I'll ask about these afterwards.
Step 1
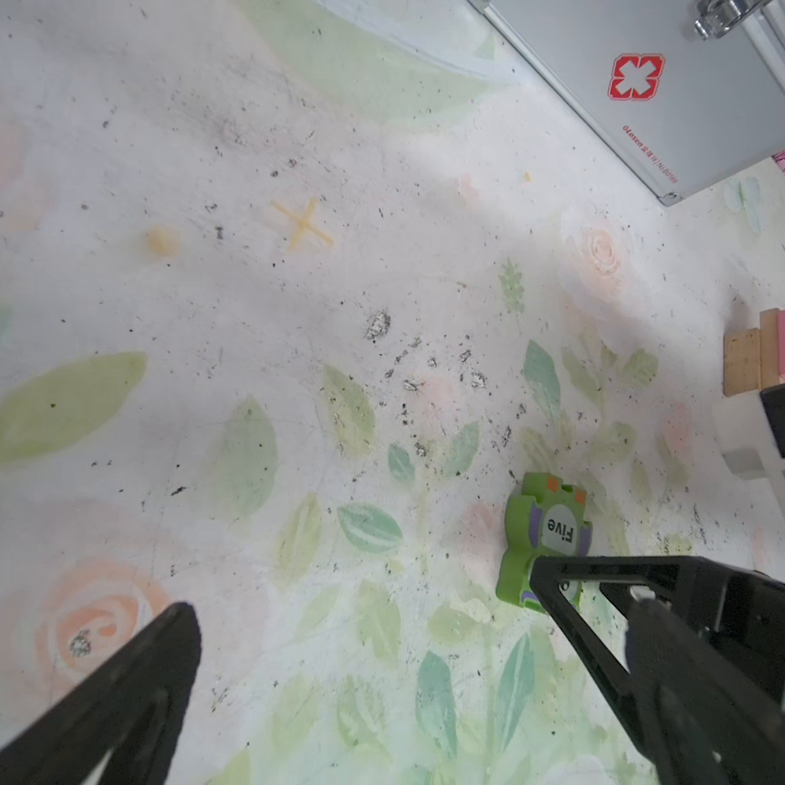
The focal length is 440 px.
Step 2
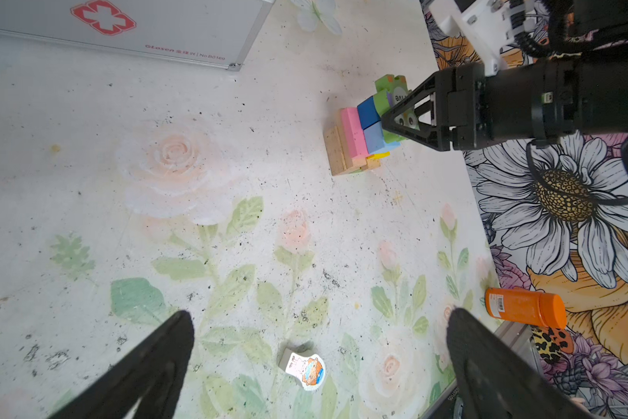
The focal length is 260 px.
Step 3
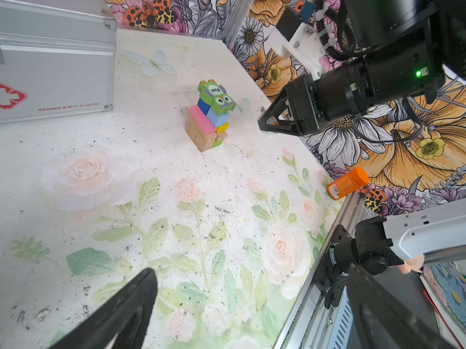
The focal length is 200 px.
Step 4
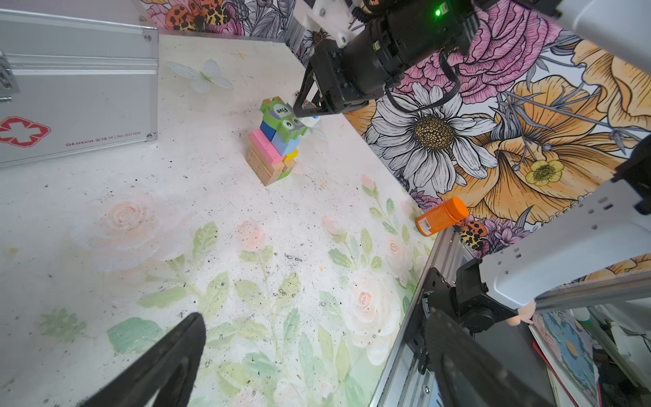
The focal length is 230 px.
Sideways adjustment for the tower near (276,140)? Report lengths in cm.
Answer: left: 6.1 centimeters
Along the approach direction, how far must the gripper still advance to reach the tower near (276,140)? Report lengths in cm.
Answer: around 30.8 centimeters
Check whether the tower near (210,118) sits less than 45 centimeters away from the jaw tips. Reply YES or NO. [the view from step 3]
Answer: YES
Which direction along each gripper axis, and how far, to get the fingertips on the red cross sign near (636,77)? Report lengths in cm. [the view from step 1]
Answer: right: 16.6 centimeters, up: 12.7 centimeters, forward: 31.7 centimeters
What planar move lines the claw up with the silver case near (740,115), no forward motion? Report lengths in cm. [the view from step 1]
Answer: right: 24.5 centimeters, up: 10.3 centimeters
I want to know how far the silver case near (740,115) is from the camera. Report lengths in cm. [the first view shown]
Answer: around 32.6 centimeters
